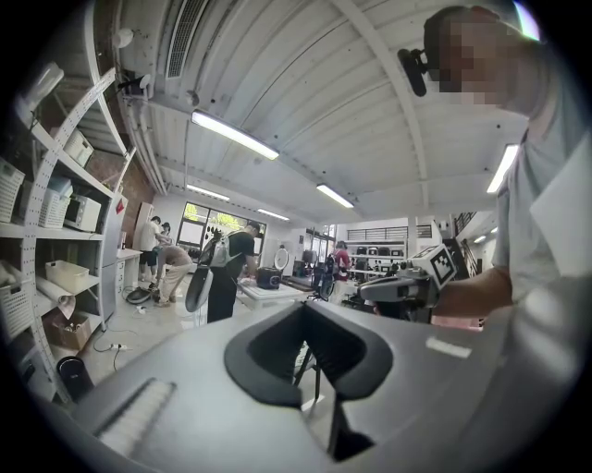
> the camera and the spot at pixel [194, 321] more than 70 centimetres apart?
Yep
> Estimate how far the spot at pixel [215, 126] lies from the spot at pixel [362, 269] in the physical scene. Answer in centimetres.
433.4 centimetres
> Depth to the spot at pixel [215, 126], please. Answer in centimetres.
124.4 centimetres
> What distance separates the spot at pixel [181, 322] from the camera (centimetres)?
142.4 centimetres
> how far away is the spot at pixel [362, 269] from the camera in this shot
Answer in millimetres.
3705 millimetres
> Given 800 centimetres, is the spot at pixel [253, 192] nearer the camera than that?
Yep
